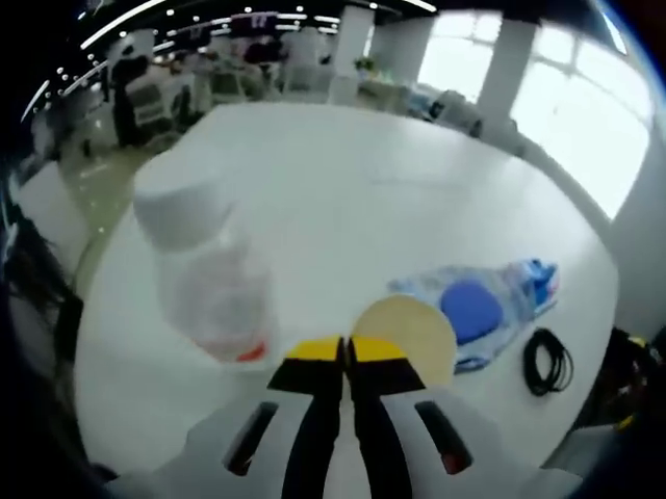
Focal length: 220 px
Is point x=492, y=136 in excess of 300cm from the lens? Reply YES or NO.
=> NO
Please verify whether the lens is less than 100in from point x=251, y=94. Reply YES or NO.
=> YES
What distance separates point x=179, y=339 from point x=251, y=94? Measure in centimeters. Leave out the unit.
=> 215.6
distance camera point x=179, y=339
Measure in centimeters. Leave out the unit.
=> 15.7
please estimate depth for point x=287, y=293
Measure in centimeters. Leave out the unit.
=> 21.9
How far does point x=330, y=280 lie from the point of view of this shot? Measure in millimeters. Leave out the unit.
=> 240
